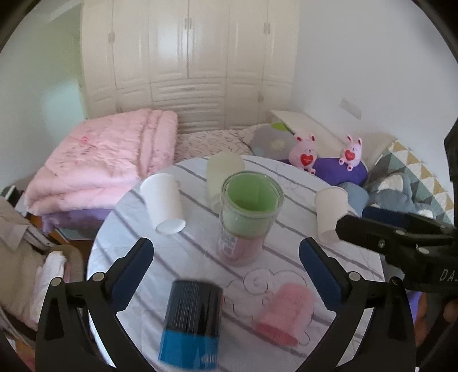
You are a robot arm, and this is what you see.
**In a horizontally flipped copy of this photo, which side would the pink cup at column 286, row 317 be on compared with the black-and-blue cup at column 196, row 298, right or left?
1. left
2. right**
1. left

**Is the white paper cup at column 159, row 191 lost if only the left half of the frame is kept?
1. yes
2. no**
2. no

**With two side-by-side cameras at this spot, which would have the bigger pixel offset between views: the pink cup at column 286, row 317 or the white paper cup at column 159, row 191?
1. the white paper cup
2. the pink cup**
2. the pink cup

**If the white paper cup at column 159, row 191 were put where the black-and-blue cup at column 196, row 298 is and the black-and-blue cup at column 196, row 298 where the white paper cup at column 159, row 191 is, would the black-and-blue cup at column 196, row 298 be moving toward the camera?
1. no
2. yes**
1. no

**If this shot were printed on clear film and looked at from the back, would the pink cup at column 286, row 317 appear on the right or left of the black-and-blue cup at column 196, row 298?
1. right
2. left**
2. left

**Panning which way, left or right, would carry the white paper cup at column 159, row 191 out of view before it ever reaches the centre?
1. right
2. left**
1. right

